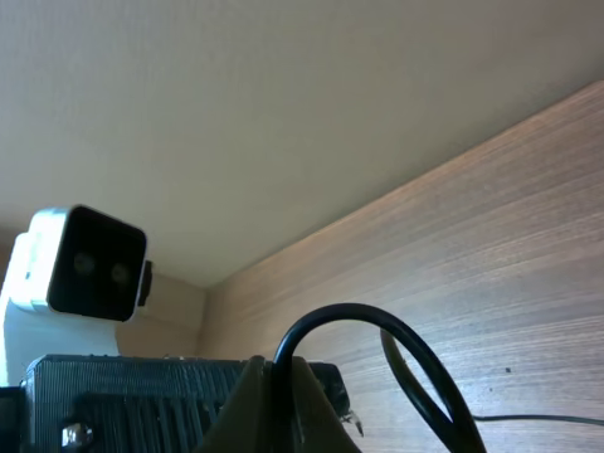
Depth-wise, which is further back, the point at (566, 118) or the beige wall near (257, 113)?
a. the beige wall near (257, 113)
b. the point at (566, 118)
a. the beige wall near (257, 113)
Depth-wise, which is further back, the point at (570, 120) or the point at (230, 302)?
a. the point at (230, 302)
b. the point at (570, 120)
a. the point at (230, 302)
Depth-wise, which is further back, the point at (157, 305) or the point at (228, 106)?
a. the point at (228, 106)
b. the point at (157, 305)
b. the point at (157, 305)
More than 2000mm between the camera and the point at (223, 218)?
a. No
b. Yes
a. No
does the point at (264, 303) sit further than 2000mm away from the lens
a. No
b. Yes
a. No
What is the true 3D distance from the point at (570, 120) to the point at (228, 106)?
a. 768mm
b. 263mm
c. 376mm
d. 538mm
c. 376mm
